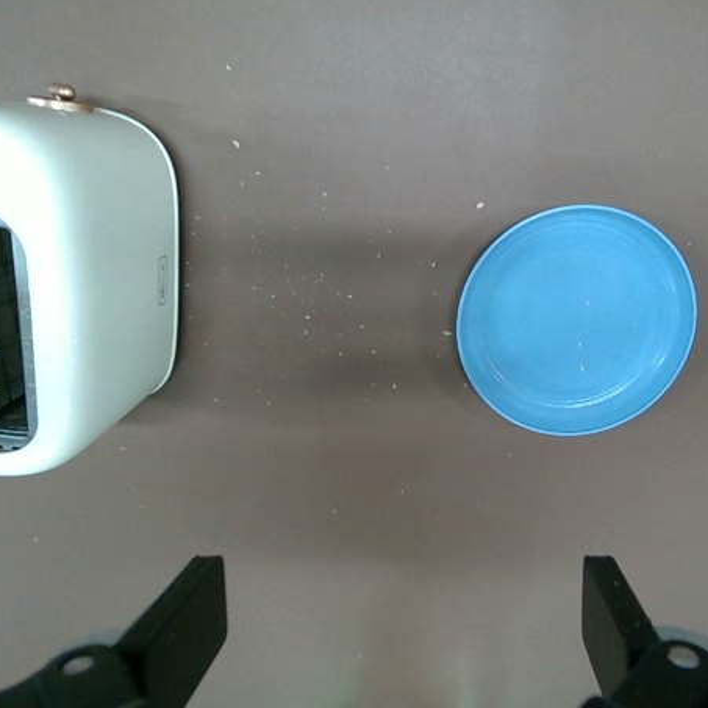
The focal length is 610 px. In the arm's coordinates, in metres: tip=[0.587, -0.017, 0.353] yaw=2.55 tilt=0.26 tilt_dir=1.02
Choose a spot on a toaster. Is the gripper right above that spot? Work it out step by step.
Toaster: at (58, 196)
Going straight down, the gripper lands at: (426, 265)
Error right in the image ≈ -0.198 m
Error up in the image ≈ 0.079 m
Image right, in the arm's axes = (cos(yaw), sin(yaw)) = (cos(2.55), sin(2.55)) = (-0.830, 0.558)
Image up, in the arm's axes = (-sin(yaw), cos(yaw)) = (-0.558, -0.830)
Move = error right × image right + error up × image up = -0.198 × (-0.830, 0.558) + 0.079 × (-0.558, -0.830) = (0.120, -0.176) m
Goal = tip + move = (0.587, -0.017) + (0.120, -0.176) = (0.707, -0.193) m
Length of the move = √(0.120² + (-0.176)²) = 0.213 m
Lined up (within 0.02 m)? 0.213 ≥ 0.02, so no
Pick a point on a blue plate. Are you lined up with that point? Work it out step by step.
Blue plate: at (575, 318)
Going straight down, the gripper lands at: (426, 265)
Error right in the image ≈ 0.126 m
Error up in the image ≈ -0.046 m
Image right, in the arm's axes = (cos(yaw), sin(yaw)) = (cos(2.55), sin(2.55)) = (-0.830, 0.558)
Image up, in the arm's axes = (-sin(yaw), cos(yaw)) = (-0.558, -0.830)
Move = error right × image right + error up × image up = 0.126 × (-0.830, 0.558) + (-0.046) × (-0.558, -0.830) = (-0.079, 0.108) m
Goal = tip + move = (0.587, -0.017) + (-0.079, 0.108) = (0.508, 0.091) m
Length of the move = √((-0.079)² + 0.108²) = 0.134 m
Lined up (within 0.02 m)? 0.134 ≥ 0.02, so no
